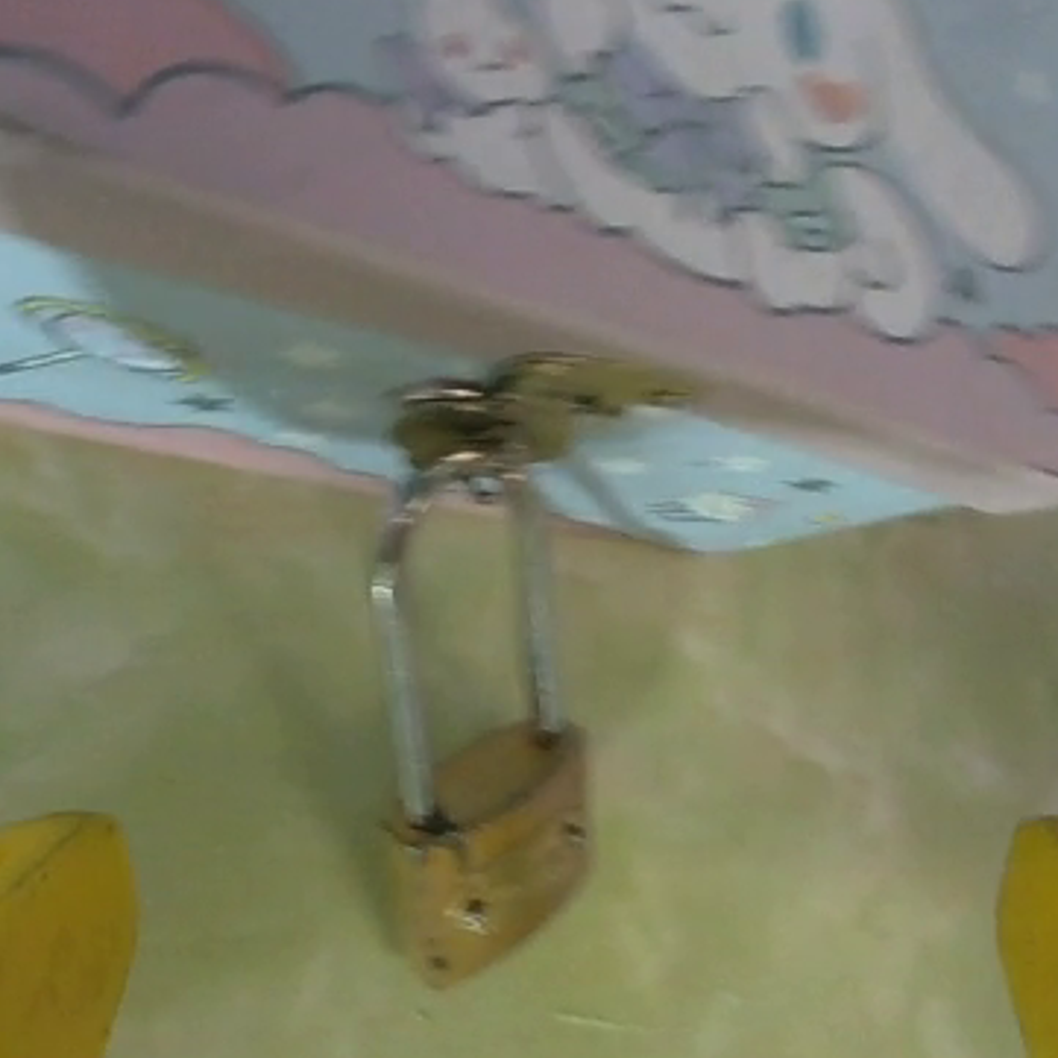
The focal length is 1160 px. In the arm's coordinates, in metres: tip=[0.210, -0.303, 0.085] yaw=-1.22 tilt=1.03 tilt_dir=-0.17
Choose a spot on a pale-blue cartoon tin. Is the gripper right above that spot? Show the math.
Pale-blue cartoon tin: pixel (584, 65)
Spot straight below the gripper: (215, 811)
Offset right in the picture ~ -0.004 m
Offset up in the picture ~ 0.067 m
Picture right, in the arm's axes = (cos(yaw), sin(yaw)) = (cos(-1.22), sin(-1.22)) = (0.344, -0.939)
Picture up, in the arm's axes = (-sin(yaw), cos(yaw)) = (0.939, 0.344)
Move = offset right * picture right + offset up * picture up = -0.004 * (0.344, -0.939) + 0.067 * (0.939, 0.344) = (0.062, 0.027) m
New position = tip + move = (0.210, -0.303) + (0.062, 0.027) = (0.272, -0.276) m
Distance to move = sqrt(0.062**2 + 0.027**2) = 0.068 m
Lined up (within 0.02 m)? 0.068 >= 0.02, so no
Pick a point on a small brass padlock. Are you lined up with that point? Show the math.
Small brass padlock: pixel (485, 842)
Spot straight below the gripper: (215, 811)
Offset right in the picture ~ 0.029 m
Offset up in the picture ~ -0.003 m
Picture right, in the arm's axes = (cos(yaw), sin(yaw)) = (cos(-1.22), sin(-1.22)) = (0.344, -0.939)
Picture up, in the arm's axes = (-sin(yaw), cos(yaw)) = (0.939, 0.344)
Move = offset right * picture right + offset up * picture up = 0.029 * (0.344, -0.939) + (-0.003) * (0.939, 0.344) = (0.007, -0.028) m
New position = tip + move = (0.210, -0.303) + (0.007, -0.028) = (0.217, -0.331) m
Distance to move = sqrt(0.007**2 + (-0.028)**2) = 0.029 m
Lined up (within 0.02 m)? 0.029 >= 0.02, so no
